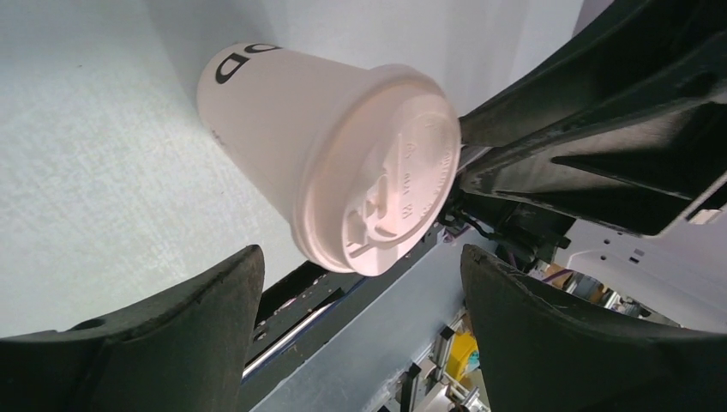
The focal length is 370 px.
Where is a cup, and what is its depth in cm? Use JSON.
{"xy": [337, 132], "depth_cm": 12.4}
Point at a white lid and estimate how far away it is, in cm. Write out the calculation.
Location: (377, 184)
Opposite edges: (328, 268), (435, 84)
Size in pixels = √((435 − 328)² + (268 − 84)²) = 213 px
Real size ≈ 8.3 cm
Distance = focal length × real size ÷ size in pixels = 370 × 8.3 ÷ 213 = 14.4 cm
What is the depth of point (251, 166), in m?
0.159
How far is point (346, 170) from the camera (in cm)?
12.4
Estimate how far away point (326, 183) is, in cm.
12.6
